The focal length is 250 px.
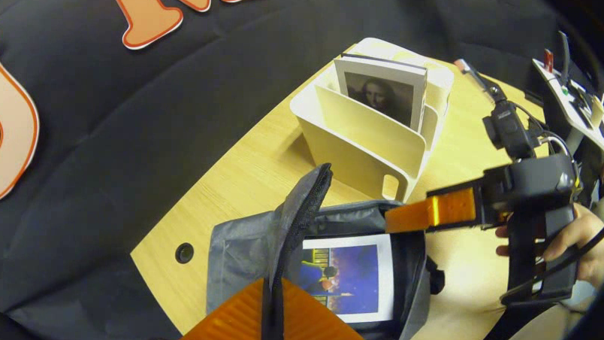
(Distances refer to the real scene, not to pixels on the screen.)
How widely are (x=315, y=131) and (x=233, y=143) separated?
1.025ft

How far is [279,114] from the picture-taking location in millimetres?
689

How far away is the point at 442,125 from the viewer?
0.53 m

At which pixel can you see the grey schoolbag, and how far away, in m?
[245,260], 0.414 m

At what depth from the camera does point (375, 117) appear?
410mm

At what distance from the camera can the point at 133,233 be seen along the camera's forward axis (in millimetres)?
483

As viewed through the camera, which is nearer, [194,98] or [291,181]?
[194,98]

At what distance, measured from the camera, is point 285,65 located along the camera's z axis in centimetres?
62.6

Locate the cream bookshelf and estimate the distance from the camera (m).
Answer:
(365, 140), 0.480 m

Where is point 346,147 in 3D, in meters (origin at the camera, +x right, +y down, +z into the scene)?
(0.074, -0.042, 0.391)

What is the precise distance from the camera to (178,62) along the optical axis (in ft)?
1.23

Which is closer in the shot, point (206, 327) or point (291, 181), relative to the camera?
point (206, 327)

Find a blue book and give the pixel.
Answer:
(348, 276)

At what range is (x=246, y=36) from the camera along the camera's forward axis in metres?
0.47

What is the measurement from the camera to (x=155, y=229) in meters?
0.54

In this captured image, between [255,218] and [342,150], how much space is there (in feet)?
0.76

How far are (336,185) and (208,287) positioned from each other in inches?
14.24

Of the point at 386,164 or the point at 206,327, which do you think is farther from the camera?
the point at 386,164

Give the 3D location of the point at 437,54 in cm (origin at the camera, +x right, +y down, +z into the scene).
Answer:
(61.1, -57.1, 81.3)

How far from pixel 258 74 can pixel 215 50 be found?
15.7cm

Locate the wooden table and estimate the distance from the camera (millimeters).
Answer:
(245, 174), 589 millimeters

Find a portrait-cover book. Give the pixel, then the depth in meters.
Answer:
(384, 91), 0.385 meters
